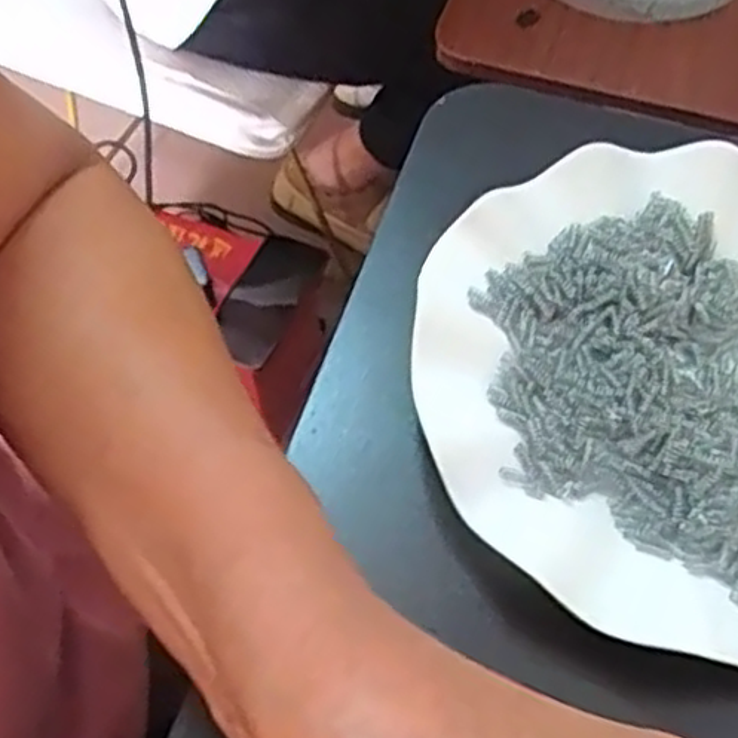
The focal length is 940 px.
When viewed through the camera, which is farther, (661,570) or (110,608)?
(110,608)

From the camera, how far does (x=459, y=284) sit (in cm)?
31.7

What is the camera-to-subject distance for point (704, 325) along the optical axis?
1.049 feet

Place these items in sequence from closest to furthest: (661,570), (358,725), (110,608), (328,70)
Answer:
(358,725), (661,570), (110,608), (328,70)

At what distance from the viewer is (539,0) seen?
0.743 metres

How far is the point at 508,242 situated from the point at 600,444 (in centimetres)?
7.8

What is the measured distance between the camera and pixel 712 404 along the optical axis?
0.976 ft

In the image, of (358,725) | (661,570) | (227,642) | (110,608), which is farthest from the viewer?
(110,608)

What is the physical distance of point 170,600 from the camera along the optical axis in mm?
235

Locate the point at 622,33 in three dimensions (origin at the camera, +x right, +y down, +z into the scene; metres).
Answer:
(0.202, -0.267, 0.734)

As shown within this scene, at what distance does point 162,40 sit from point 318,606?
2.869 ft

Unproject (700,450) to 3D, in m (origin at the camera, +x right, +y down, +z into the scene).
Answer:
(0.103, 0.025, 0.286)

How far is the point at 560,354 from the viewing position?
0.313 m

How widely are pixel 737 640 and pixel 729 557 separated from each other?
0.084ft

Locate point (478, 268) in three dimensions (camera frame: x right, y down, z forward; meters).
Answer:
(0.038, -0.035, 0.321)

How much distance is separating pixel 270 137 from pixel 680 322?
69.6 cm

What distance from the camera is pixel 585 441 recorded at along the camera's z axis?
0.299 m

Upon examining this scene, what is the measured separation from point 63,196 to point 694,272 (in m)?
0.211

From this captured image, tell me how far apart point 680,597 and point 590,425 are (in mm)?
61

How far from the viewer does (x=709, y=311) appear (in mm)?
321

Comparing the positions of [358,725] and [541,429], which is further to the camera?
[541,429]

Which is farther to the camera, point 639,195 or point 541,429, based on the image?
point 639,195

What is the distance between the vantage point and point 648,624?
258mm
